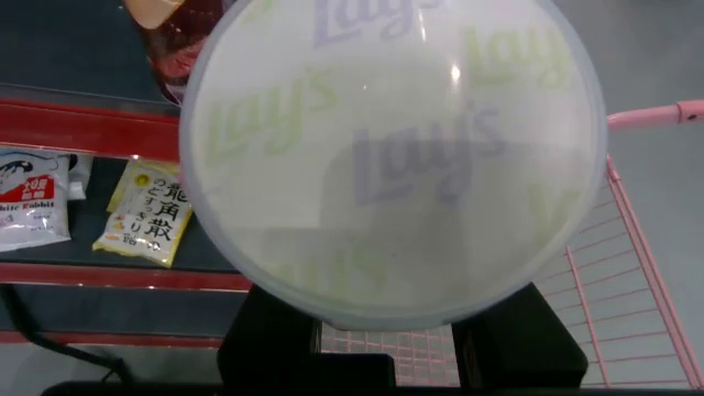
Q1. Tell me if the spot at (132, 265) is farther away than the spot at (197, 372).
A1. no

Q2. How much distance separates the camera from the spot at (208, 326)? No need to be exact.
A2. Estimated at 98 cm.

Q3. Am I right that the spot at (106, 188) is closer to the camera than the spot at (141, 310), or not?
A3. yes

